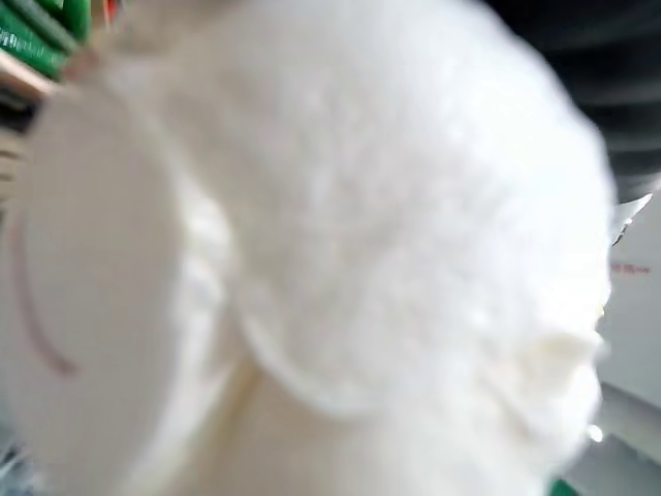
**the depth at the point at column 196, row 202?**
I'd estimate 87 millimeters.

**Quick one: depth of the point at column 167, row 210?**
Maybe 84 millimeters.

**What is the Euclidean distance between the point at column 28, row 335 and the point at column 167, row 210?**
Roughly 62 millimeters.

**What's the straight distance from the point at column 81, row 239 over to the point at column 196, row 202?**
Roughly 39 millimeters.

